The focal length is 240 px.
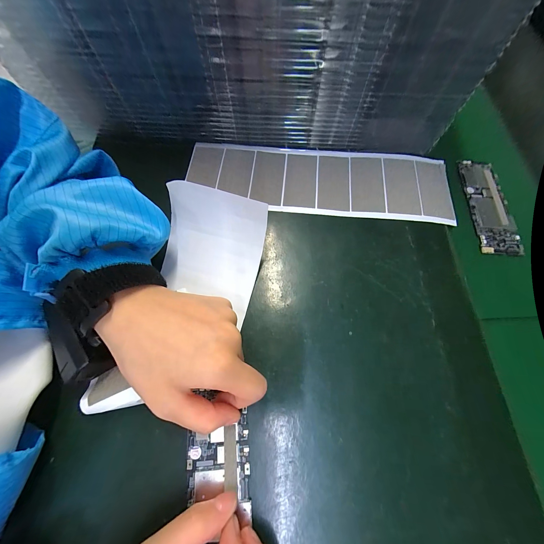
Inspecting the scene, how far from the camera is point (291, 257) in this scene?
0.776ft

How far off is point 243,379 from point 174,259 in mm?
134

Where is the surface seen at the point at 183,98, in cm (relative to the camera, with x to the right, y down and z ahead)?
(-8.9, -17.4, 24.0)

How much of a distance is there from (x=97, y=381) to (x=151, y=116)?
0.263m

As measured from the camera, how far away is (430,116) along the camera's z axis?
242 mm

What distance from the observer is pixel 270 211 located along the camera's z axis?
0.257 m

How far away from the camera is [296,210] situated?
0.840 ft

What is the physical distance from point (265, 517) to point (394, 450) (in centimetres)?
10.3

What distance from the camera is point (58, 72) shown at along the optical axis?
0.758 ft

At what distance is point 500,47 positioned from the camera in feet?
0.611

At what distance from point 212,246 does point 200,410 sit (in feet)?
0.437

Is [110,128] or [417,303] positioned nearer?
[417,303]

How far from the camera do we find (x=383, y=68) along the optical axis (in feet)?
0.665

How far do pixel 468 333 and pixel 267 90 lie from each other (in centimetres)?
28.6

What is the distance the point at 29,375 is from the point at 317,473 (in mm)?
220

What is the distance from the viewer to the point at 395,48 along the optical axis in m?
0.192

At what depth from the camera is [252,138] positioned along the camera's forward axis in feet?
0.905

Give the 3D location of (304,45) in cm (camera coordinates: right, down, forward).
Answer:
(2.6, -18.1, 19.2)

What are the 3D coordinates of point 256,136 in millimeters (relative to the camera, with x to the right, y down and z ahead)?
(-18, -155, 274)

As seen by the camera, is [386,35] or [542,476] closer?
[386,35]

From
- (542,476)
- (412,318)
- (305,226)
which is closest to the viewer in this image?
(412,318)

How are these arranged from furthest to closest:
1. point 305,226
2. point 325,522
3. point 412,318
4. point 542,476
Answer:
1. point 542,476
2. point 305,226
3. point 412,318
4. point 325,522
